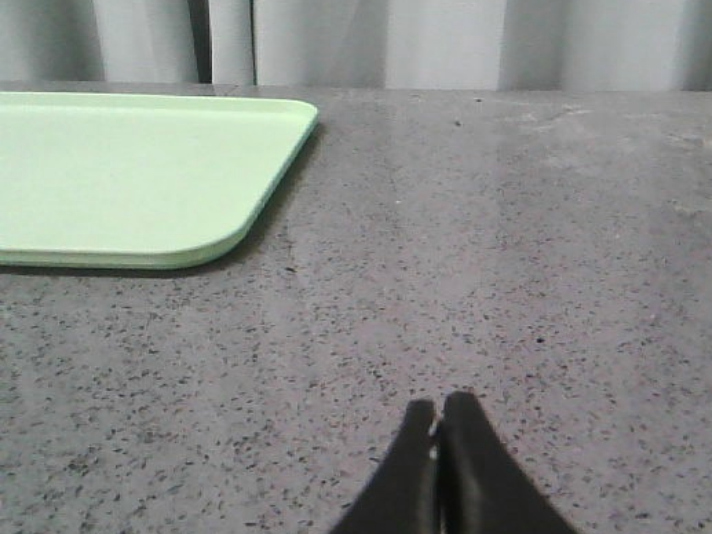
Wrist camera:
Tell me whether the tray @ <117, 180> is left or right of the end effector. left
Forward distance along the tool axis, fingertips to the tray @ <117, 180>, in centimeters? 29.7
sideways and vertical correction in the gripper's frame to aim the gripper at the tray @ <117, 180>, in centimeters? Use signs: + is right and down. (-19.5, 2.6)
